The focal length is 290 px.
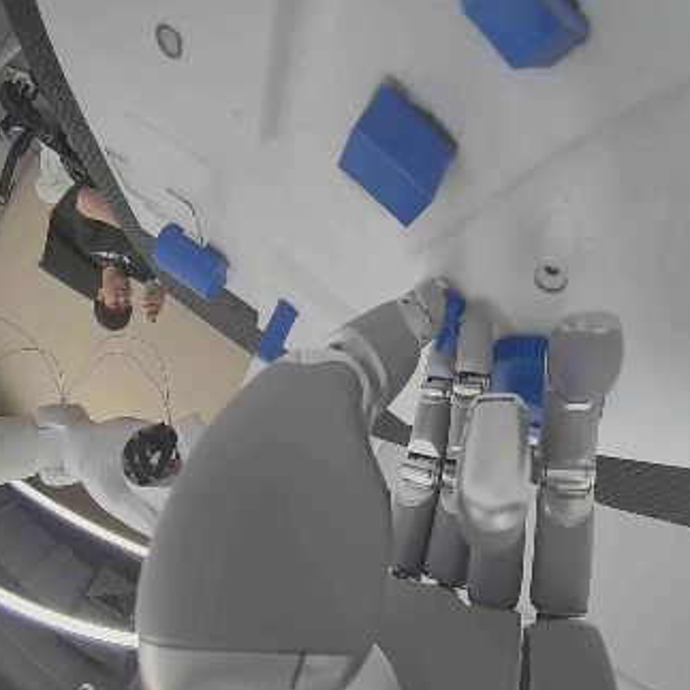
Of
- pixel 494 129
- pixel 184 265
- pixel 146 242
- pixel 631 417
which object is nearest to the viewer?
pixel 494 129

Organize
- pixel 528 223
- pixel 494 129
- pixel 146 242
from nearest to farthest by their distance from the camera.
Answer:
pixel 494 129 < pixel 528 223 < pixel 146 242

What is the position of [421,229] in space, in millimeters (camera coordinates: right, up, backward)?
(26, 33, -97)

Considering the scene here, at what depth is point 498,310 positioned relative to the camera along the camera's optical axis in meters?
0.11

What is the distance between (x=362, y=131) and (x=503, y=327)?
0.10 m

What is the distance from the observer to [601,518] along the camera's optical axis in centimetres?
55.0

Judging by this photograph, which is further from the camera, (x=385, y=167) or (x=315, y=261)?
(x=315, y=261)

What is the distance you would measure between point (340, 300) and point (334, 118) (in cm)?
13.2

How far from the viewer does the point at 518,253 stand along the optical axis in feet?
0.28

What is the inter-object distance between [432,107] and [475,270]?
0.06 metres

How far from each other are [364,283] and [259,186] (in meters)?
0.07

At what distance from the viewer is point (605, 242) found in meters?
0.06

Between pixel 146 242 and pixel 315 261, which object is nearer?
pixel 315 261

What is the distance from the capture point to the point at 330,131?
0.08 metres

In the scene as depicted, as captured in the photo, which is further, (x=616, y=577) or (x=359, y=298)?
(x=616, y=577)

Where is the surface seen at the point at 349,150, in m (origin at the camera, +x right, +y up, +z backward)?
(0.000, 0.034, -0.060)

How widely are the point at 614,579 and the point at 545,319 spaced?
2.726 ft

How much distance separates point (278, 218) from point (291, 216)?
1.3 centimetres

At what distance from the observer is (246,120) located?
95 millimetres

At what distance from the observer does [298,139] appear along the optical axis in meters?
0.10

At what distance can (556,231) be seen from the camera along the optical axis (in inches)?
2.78

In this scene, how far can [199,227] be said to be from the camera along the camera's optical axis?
0.529ft

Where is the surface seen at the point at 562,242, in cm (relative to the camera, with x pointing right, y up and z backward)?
(6.4, 2.8, -7.2)
